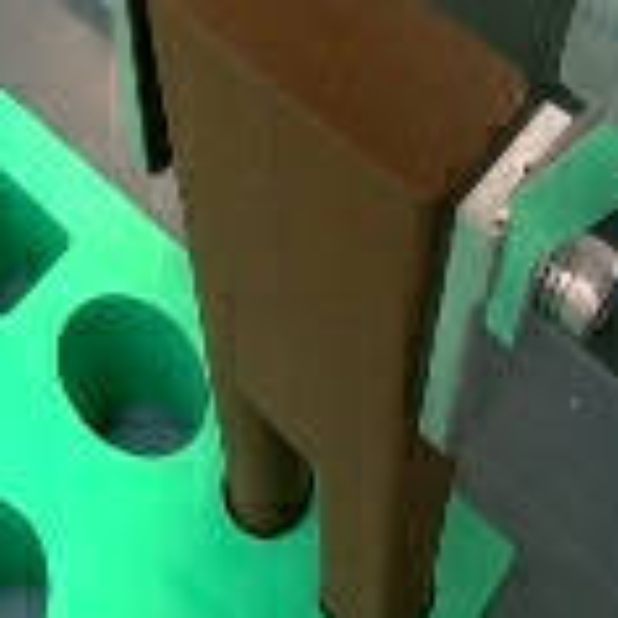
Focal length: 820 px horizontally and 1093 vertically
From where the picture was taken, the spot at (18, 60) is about 0.412 metres away.
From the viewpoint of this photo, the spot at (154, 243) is 0.285 metres away.
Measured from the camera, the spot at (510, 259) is 0.112 metres away.
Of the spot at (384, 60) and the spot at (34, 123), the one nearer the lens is the spot at (384, 60).
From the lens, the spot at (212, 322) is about 0.180 metres away.
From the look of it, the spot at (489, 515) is 0.292 metres from the camera.
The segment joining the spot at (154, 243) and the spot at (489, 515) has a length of 0.139 metres.
